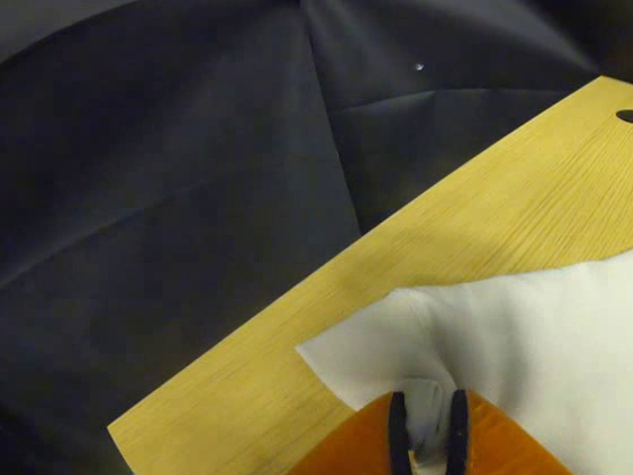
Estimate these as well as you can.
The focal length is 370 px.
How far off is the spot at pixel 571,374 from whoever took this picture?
0.121m

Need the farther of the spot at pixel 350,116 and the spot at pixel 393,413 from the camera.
the spot at pixel 350,116

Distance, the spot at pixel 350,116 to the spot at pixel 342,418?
0.541m

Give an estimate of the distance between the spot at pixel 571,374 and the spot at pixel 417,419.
0.077m

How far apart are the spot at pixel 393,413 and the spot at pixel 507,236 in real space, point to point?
0.153m

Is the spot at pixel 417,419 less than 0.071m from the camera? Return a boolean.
false

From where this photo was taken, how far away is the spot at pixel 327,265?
0.230m

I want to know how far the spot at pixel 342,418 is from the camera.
0.144m

